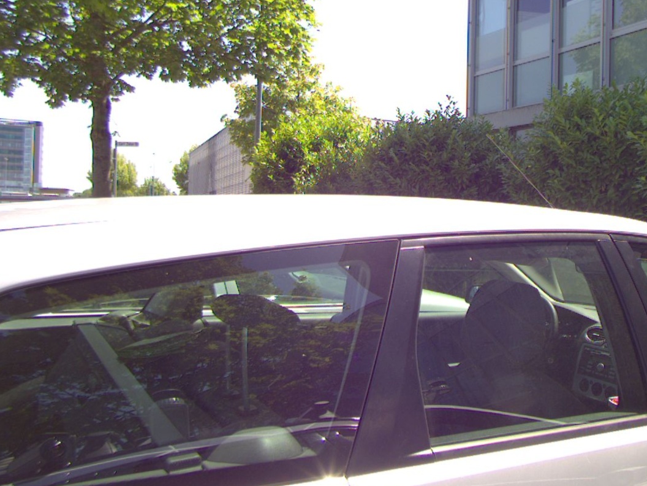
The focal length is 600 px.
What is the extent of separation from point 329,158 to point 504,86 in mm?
4186

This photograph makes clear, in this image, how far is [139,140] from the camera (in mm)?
18159

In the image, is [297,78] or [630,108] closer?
[630,108]

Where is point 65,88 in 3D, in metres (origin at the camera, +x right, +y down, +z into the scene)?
(-3.74, -2.19, 9.15)

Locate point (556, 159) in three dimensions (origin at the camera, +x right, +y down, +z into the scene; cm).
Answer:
(297, -101, 740)

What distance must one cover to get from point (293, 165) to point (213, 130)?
1917 inches

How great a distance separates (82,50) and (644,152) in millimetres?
7700

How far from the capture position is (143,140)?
18142 millimetres

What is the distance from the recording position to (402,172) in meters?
8.98

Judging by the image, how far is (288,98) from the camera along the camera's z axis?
21.7 meters

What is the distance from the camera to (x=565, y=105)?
763cm

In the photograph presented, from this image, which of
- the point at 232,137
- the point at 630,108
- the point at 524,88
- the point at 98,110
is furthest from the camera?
the point at 232,137

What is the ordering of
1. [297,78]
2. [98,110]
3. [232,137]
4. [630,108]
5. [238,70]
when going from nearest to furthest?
[630,108] → [98,110] → [238,70] → [297,78] → [232,137]

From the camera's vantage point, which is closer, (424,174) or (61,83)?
(424,174)

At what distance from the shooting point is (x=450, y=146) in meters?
8.86

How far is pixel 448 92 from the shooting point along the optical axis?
34.8 feet

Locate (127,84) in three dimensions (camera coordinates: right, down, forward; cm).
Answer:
(-300, -236, 955)

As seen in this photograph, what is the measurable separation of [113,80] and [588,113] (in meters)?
6.90

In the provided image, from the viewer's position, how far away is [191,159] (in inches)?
2837

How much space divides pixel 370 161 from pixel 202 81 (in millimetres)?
4053

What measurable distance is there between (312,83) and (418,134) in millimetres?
10397

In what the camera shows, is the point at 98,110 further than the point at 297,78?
No

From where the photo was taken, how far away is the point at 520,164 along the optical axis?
7977mm
